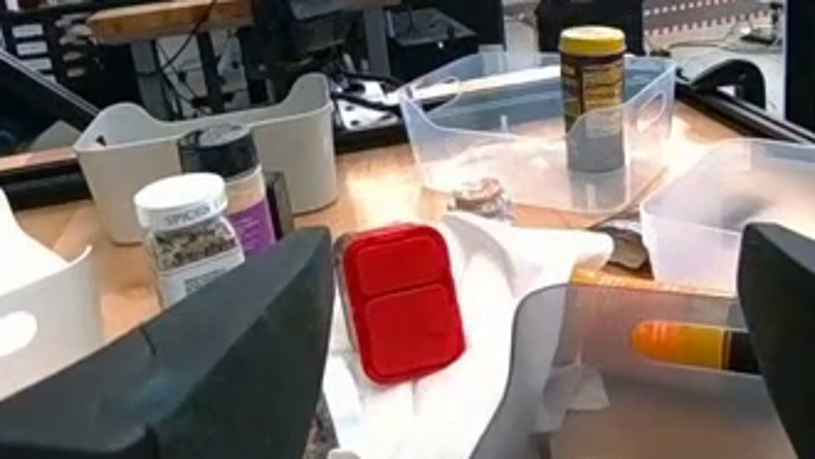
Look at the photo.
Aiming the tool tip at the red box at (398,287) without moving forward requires 4 cm to the left and 14 cm down.
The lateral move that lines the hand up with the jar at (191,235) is 15 cm to the left.
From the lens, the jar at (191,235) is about 40 cm away.
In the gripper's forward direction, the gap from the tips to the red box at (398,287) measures 22 cm.
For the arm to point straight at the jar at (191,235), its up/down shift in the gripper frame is 13 cm down.
